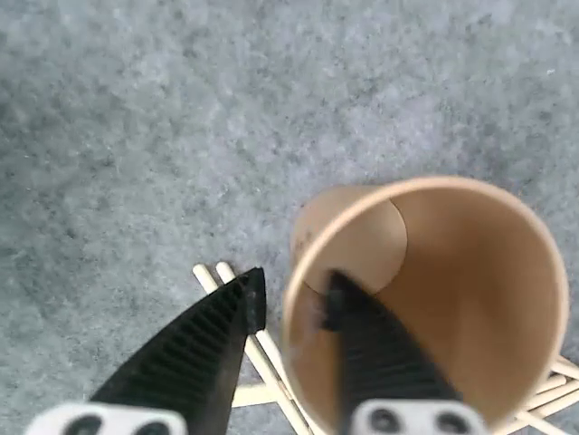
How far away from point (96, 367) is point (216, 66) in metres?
0.151

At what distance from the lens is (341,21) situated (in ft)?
0.523

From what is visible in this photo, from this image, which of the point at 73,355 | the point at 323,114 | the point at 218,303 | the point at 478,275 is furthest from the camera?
the point at 73,355

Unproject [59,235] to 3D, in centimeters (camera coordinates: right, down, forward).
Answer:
(-10.3, 0.7, 17.7)

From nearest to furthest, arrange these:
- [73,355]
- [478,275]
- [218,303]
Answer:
[218,303] < [478,275] < [73,355]

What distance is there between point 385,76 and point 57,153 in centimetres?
13.8

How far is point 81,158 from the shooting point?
0.169 m

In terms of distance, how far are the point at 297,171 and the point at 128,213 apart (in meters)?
0.075

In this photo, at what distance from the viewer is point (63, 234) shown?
0.582ft

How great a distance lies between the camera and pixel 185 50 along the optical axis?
0.158 meters

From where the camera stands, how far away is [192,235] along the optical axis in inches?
7.14

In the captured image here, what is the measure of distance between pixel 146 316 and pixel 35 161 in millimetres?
82

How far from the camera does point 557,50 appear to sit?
16.9cm

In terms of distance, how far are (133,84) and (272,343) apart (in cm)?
13.0

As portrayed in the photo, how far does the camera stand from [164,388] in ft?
0.278

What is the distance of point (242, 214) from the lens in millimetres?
180

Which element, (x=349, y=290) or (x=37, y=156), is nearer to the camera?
(x=349, y=290)

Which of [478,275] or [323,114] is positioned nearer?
[478,275]

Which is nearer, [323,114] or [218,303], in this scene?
[218,303]

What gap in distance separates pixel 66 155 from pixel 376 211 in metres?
0.134

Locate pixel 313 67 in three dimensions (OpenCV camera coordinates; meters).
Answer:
(0.006, -0.060, 0.164)

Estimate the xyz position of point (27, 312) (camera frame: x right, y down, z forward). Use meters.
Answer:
(-0.123, 0.043, 0.186)

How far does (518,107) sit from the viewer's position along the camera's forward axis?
0.175 m
